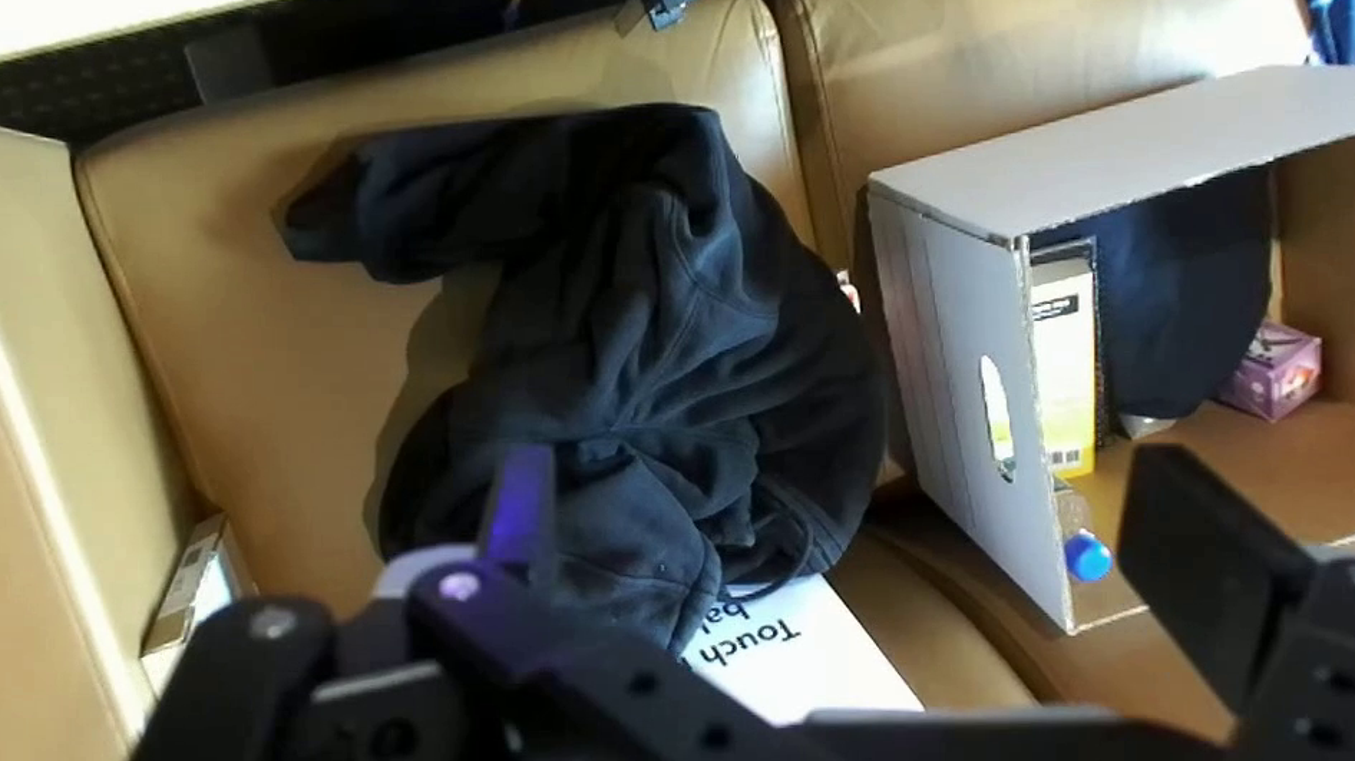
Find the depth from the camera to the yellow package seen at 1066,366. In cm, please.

87.1 cm

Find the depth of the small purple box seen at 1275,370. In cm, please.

98.3 cm

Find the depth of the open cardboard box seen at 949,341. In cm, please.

82.8 cm

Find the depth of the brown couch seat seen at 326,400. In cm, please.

86.9 cm

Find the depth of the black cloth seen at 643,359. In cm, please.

75.6 cm

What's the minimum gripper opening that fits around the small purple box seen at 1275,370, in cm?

7.1 cm

